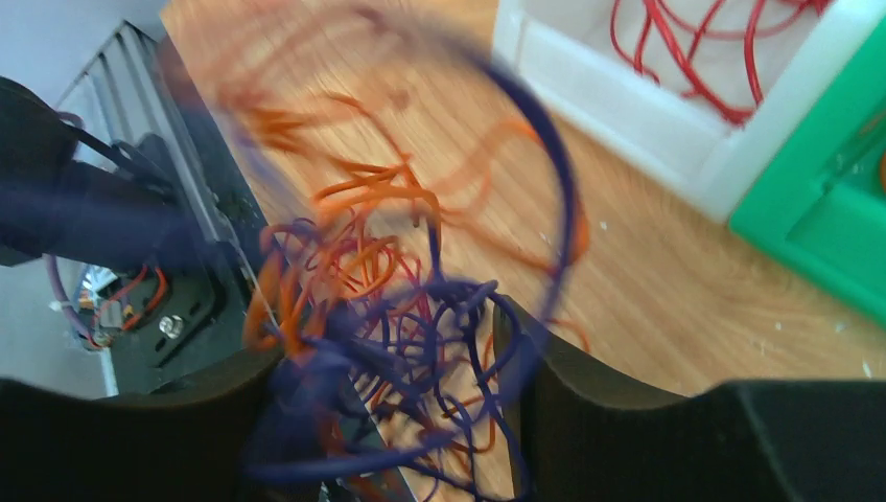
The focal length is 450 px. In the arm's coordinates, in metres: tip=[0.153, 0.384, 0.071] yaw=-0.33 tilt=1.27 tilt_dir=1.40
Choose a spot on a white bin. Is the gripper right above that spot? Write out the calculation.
White bin: at (705, 156)
Spot straight below the gripper: (487, 336)
Error right in the image ~ 0.092 m
Error up in the image ~ 0.044 m
Image right, in the arm's axes = (cos(yaw), sin(yaw)) = (cos(-0.33), sin(-0.33)) = (0.946, -0.324)
Image up, in the arm's axes = (-sin(yaw), cos(yaw)) = (0.324, 0.946)
Move = error right * image right + error up * image up = 0.092 * (0.946, -0.324) + 0.044 * (0.324, 0.946) = (0.101, 0.012) m
New position = tip + move = (0.153, 0.384) + (0.101, 0.012) = (0.254, 0.396) m
Distance to move = sqrt(0.101**2 + 0.012**2) = 0.102 m
Lined up (within 0.02 m)? 0.102 >= 0.02, so no
